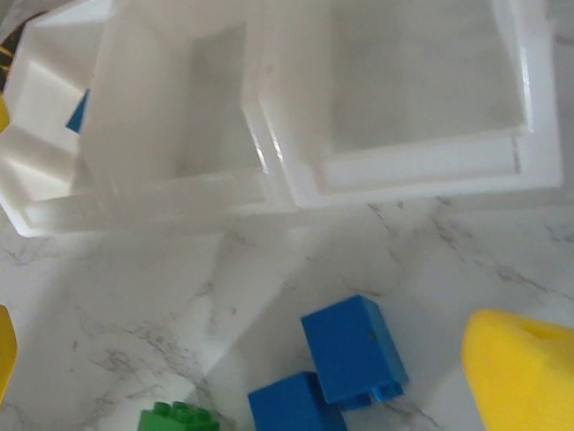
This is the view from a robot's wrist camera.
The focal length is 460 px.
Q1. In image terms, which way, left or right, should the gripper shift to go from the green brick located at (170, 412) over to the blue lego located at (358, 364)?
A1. right

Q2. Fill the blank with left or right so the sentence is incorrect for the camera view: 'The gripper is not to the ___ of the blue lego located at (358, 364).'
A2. left

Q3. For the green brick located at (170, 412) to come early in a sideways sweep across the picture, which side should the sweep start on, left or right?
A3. left

